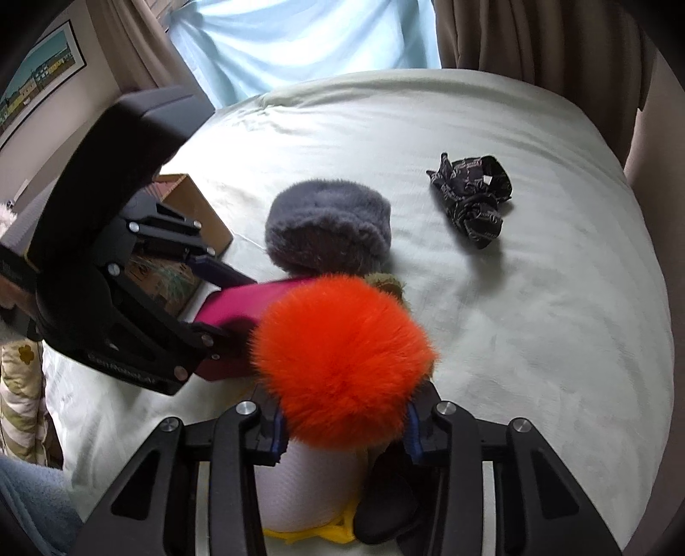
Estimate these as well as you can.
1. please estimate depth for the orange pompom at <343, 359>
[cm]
8.0
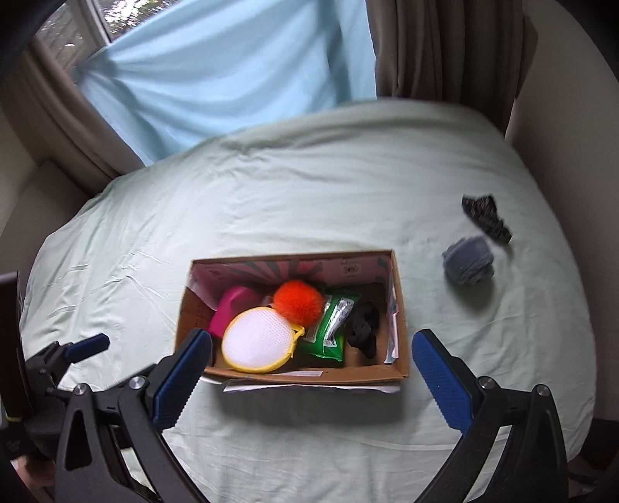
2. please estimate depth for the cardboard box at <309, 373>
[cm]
27.9
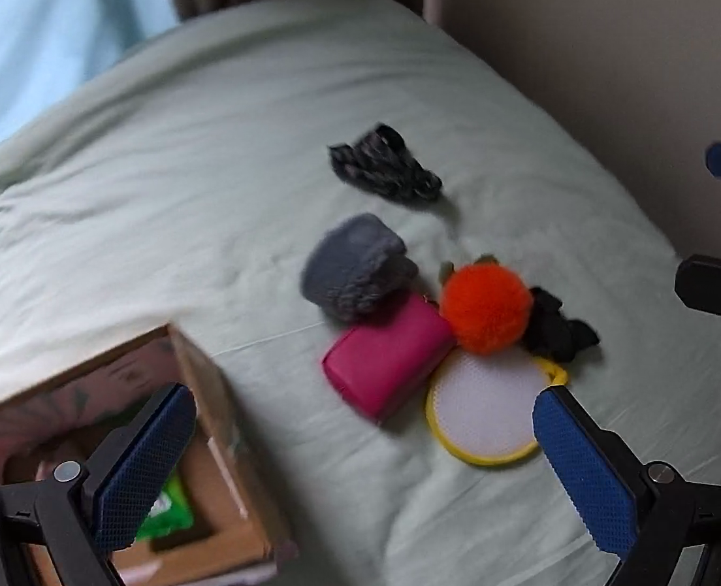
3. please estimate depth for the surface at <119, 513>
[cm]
6.5
